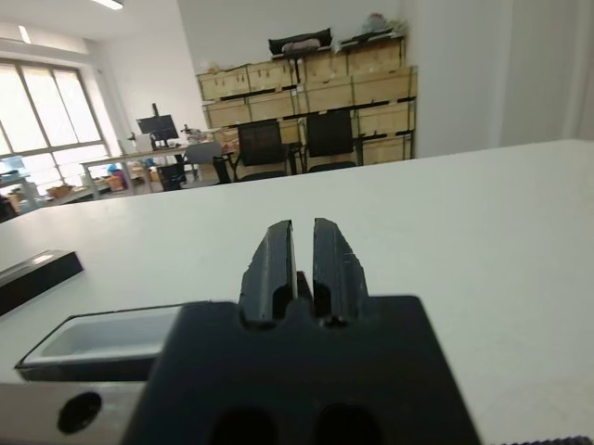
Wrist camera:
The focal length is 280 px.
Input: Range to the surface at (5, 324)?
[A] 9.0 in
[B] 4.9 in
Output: [A] 9.0 in
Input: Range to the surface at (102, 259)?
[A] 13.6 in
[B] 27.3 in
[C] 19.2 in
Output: [A] 13.6 in
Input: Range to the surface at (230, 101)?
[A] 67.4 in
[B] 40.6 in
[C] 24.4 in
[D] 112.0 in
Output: [D] 112.0 in
